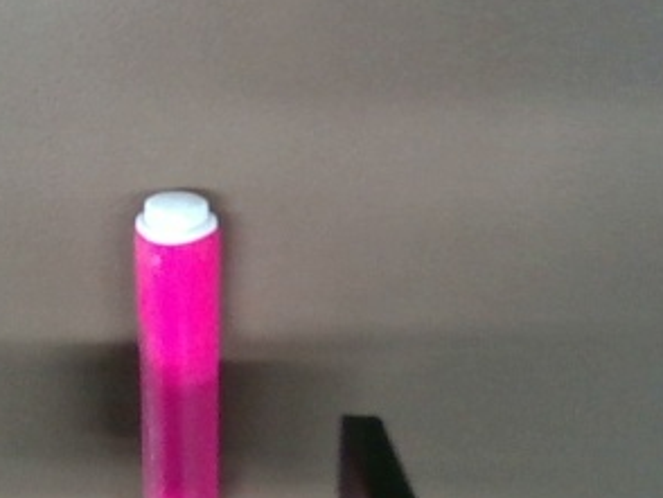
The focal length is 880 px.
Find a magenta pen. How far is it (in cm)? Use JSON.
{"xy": [179, 429], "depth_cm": 17.2}
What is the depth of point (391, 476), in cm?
13.0
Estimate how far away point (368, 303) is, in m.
0.173
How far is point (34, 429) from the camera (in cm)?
18.8
